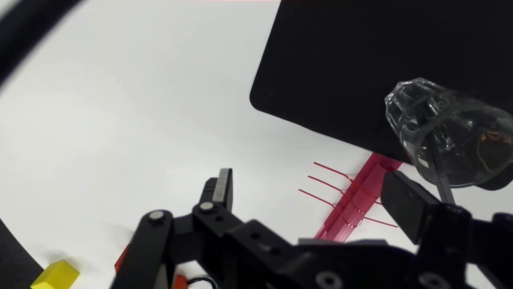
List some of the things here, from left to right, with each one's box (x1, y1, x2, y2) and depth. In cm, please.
- black mat: [250, 0, 513, 163], 32.7 cm
- clear glass cup: [385, 78, 513, 187], 25.5 cm

